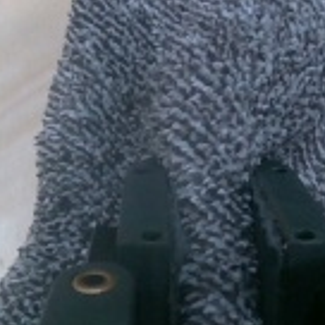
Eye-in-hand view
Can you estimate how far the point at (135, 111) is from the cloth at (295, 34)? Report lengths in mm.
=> 35 millimeters
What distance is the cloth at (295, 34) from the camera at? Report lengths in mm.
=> 98 millimeters
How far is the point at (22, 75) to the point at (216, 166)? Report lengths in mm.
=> 117 millimeters
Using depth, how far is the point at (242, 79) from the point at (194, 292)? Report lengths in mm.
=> 40 millimeters
